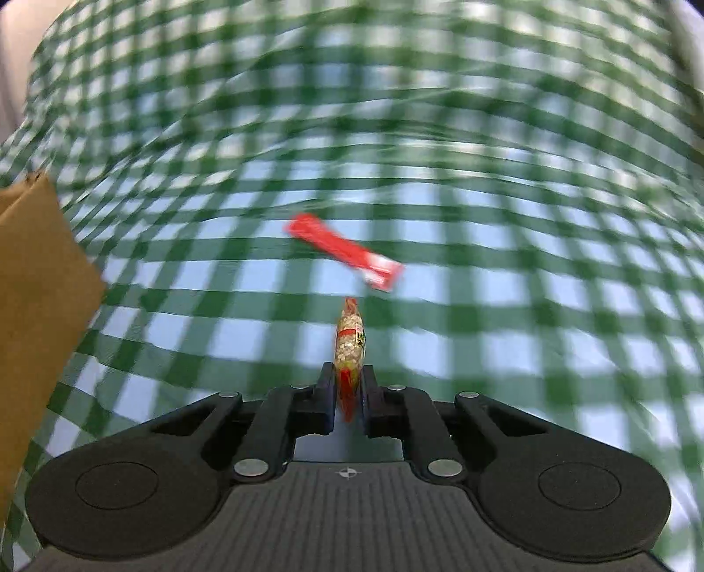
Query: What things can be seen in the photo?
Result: There is a black gripper with a thin red and cream item between its fingers, a narrow red item with a whitish part, a green and white checked cloth, and part of a brown object at the left edge.
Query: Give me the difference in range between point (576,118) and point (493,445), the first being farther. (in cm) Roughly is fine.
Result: 26 cm
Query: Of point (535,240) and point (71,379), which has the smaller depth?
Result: Point (71,379)
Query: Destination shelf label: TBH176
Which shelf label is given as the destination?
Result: TBH176
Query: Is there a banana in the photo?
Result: No, there is no banana in view.
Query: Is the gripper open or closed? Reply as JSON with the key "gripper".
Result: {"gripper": "closed"}
